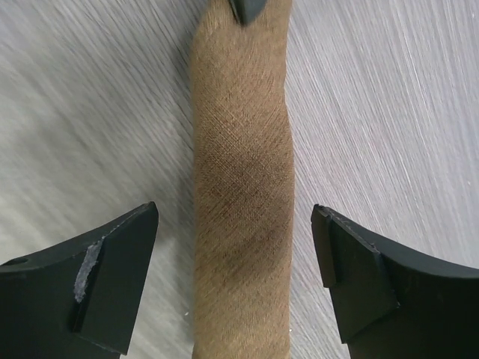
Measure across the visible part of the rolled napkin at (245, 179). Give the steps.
Physical span ≈ 5.2 cm
Edge pixels: (195, 179), (294, 179)
Span in the image = 294 - 195 = 99 px
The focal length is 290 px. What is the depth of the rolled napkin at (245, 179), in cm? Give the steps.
Distance = focal length × physical span / span in the image = 290 × 5.2 / 99 = 15.2 cm
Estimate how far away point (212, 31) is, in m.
0.137
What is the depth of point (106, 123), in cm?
15.0
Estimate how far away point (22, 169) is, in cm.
13.6
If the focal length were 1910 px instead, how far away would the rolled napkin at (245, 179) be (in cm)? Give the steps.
Distance = focal length × physical span / span in the image = 1910 × 5.2 / 99 = 100.3 cm
